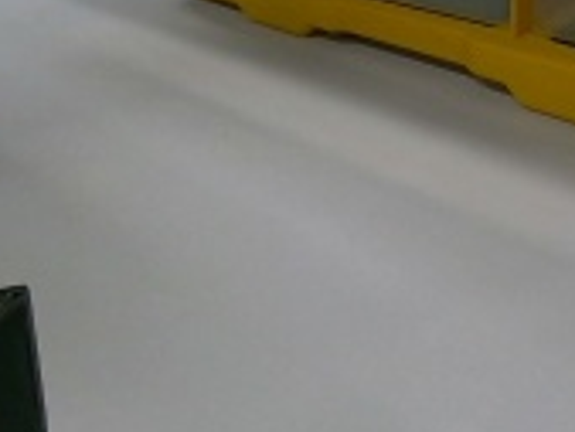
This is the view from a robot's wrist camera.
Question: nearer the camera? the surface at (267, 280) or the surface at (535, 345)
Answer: surface at (535, 345)

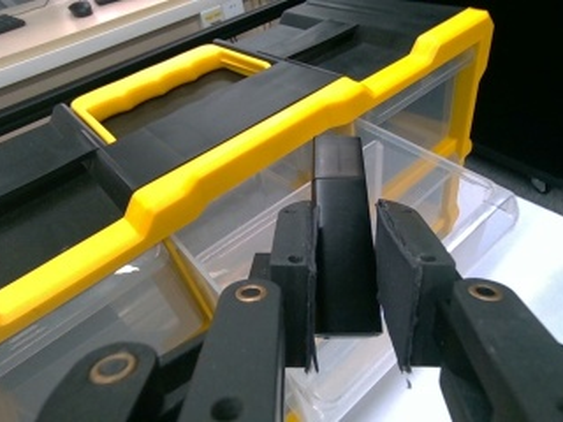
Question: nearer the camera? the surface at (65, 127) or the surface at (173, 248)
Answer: surface at (173, 248)

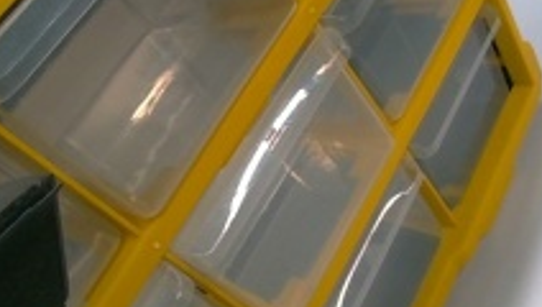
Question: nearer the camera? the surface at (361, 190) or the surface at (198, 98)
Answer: surface at (198, 98)

